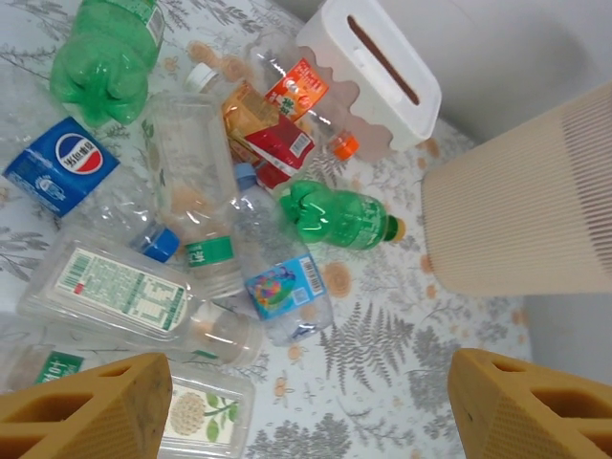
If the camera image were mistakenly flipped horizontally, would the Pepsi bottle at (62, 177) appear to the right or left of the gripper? right
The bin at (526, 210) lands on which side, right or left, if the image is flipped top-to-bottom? right
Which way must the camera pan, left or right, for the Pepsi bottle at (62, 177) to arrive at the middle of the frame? left
